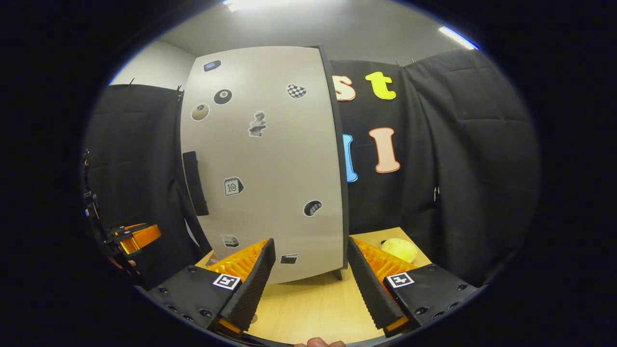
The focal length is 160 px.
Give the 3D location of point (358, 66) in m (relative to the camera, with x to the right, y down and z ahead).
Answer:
(0.347, -0.893, 0.777)

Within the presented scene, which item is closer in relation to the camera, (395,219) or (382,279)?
(382,279)

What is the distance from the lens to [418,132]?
0.75m

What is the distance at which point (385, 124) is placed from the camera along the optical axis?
0.81 meters

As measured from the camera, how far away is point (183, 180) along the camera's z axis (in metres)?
0.82

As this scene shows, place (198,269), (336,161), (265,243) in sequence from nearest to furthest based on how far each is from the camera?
(198,269)
(265,243)
(336,161)

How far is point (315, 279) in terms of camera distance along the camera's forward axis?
0.52 m

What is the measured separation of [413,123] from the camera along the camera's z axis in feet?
2.50

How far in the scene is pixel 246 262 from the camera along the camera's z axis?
0.09m

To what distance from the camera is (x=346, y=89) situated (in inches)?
31.30

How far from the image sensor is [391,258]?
91 mm

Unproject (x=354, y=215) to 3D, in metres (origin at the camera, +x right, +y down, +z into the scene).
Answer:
(0.265, 0.261, 0.870)

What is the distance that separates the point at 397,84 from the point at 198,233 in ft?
6.42

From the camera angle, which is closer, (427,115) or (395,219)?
(427,115)

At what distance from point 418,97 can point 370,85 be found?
0.35m

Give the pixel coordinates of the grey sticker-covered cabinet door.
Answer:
[270, 164]

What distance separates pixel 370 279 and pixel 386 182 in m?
0.89

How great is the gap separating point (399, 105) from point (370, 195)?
2.327 feet
